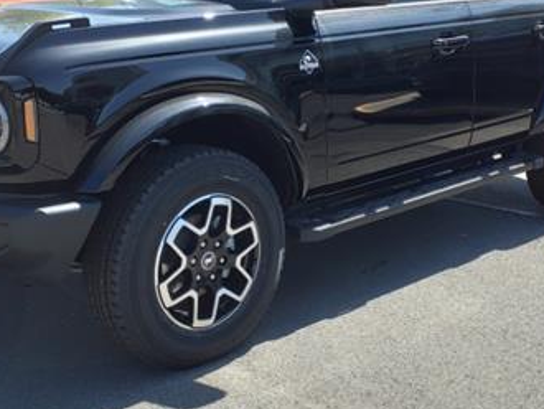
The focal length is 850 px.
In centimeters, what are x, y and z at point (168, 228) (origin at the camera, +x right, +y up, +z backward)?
(-40, -9, -327)

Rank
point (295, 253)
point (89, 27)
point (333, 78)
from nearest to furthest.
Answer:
point (89, 27), point (333, 78), point (295, 253)

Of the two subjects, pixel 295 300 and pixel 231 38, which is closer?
pixel 231 38

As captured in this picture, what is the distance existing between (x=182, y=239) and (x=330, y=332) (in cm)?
91

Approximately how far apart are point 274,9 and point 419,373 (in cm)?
164

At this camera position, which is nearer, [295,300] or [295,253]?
[295,300]

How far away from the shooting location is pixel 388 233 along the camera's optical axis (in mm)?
5300

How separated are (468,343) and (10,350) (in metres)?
1.99

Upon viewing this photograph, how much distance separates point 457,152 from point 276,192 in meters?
1.43

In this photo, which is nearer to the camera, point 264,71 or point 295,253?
point 264,71

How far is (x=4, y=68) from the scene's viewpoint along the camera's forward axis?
2895 millimetres

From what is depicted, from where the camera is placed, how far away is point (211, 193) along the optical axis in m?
3.37

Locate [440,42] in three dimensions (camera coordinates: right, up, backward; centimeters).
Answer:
(86, 83, -428)

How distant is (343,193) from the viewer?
419 cm

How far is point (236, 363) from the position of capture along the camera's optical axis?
11.7 ft

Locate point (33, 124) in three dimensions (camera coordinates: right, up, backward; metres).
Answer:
(-0.82, 0.28, -2.91)

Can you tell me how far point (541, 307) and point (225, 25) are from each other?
80.1 inches

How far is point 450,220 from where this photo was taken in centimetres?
560

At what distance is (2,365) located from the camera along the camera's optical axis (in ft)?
11.7

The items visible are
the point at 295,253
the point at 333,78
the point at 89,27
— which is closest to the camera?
the point at 89,27

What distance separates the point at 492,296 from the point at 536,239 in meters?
1.06

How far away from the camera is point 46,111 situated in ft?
9.59

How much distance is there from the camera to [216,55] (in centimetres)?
336
